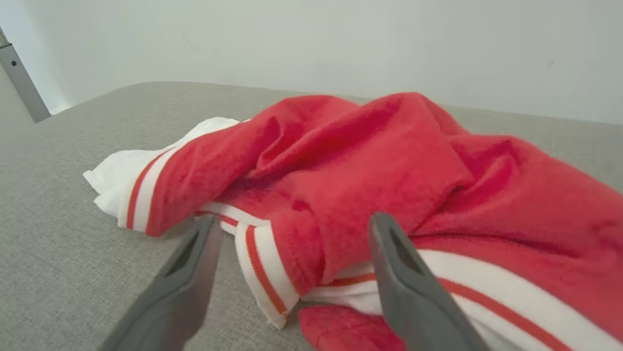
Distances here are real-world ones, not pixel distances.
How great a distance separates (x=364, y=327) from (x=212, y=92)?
387 millimetres

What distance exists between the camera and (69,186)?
295 millimetres

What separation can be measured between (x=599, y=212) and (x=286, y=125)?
5.61 inches

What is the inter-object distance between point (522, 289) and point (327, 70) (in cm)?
53.8

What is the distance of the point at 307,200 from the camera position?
0.15 meters

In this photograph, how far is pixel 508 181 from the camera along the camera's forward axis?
0.12 metres

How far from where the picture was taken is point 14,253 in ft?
0.78

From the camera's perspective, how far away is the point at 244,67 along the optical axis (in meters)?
0.69

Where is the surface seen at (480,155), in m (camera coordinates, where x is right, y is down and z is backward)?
(0.062, -0.007, -0.137)

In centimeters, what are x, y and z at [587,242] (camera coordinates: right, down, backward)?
(8.4, 2.0, -11.1)

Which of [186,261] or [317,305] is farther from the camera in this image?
[317,305]

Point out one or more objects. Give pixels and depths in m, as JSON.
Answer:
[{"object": "metal post", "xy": [15, 76], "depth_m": 0.945}, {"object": "garment", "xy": [428, 164], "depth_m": 0.135}]

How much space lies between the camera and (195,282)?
0.283 feet

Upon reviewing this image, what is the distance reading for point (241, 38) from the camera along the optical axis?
66.0cm

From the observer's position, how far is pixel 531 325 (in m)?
0.10

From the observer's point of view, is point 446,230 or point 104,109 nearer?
point 446,230

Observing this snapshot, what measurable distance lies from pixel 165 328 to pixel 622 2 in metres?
0.53

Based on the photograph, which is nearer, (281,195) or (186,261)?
(186,261)
